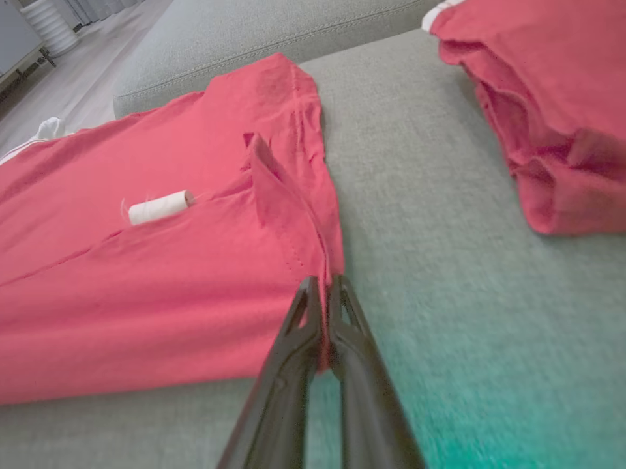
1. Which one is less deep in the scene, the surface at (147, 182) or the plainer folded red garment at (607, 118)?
plainer folded red garment at (607, 118)
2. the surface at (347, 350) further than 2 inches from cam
Yes.
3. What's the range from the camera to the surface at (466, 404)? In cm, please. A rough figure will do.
9
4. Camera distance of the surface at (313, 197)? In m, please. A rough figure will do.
0.14
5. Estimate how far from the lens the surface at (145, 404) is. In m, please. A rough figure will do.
0.12
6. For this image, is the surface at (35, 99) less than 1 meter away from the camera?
No.
